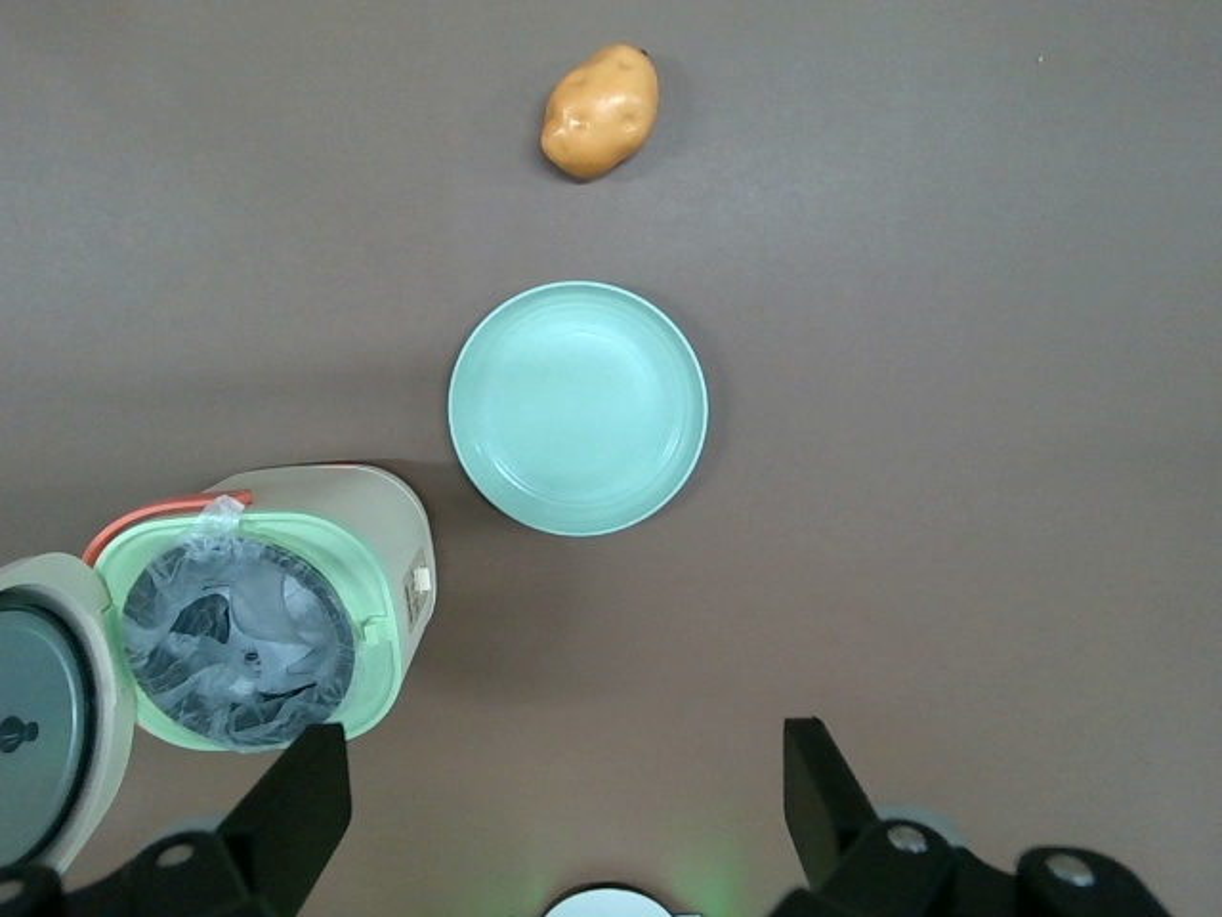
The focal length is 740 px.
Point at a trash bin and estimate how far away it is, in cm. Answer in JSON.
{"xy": [268, 612], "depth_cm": 43.5}
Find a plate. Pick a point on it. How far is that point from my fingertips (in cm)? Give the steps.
Where the fingertips would meet: pixel (573, 713), depth ≈ 15.5 cm
Plate: pixel (579, 409), depth ≈ 58.4 cm
Ahead = object depth - fingertip depth = 58.4 - 15.5 = 42.9 cm
Right of the fingertips ≈ -2.2 cm
Down from the fingertips ≈ -9.3 cm
Distance = √(ahead² + right² + down²) = √(42.9² + (-2.2)² + (-9.3)²) = 44.0 cm
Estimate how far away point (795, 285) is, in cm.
56.9
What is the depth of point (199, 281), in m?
0.562
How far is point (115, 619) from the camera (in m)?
0.441
